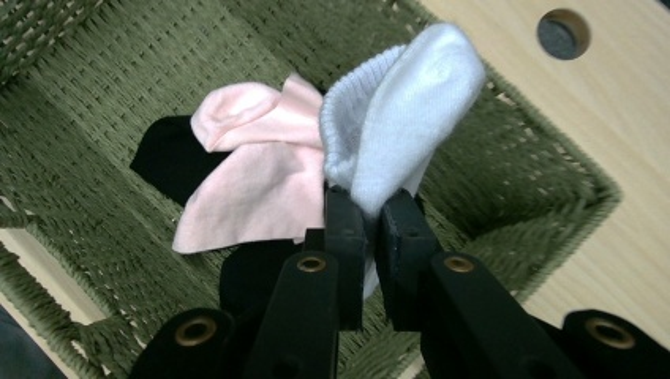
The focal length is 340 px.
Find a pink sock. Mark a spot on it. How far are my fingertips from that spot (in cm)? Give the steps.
Where the fingertips would meet: at (361, 209), depth ≈ 11.2 cm
Pink sock: at (256, 201), depth ≈ 26.5 cm
Forward = object depth − fingertip depth = 26.5 − 11.2 = 15.3 cm
Right of the fingertips ≈ -6.9 cm
Down from the fingertips ≈ 0.3 cm
Straight-line distance = √(forward² + right² + down²) = √(15.3² + (-6.9)² + 0.3²) = 16.8 cm
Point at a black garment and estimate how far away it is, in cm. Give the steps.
Location: (173, 163)
Opposite edges: (151, 183), (193, 136)
Size in pixels = √((193 − 151)² + (183 − 136)²) = 63 px
Actual size ≈ 5.1 cm
Depth = focal length × actual size ÷ size in pixels = 340 × 5.1 ÷ 63 = 27.5 cm
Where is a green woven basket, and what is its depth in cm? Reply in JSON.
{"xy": [520, 196], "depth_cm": 24.6}
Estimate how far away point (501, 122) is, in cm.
20.3
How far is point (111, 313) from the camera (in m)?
0.21
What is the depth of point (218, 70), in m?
0.30
